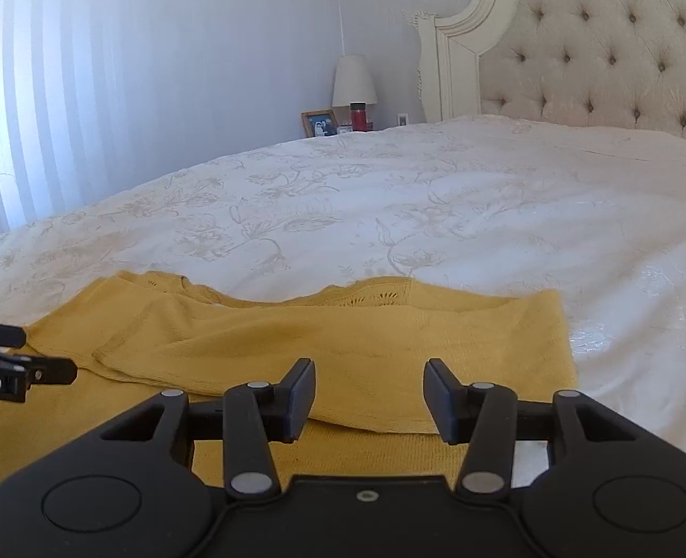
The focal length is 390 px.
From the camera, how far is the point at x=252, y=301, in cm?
Around 35 cm.
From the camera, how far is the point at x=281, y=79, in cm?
Around 162 cm.
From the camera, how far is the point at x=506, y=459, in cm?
Around 6 cm.
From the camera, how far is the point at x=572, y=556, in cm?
Around 4 cm.
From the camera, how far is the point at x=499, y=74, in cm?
Around 114 cm.
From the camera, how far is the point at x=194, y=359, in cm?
Around 27 cm.
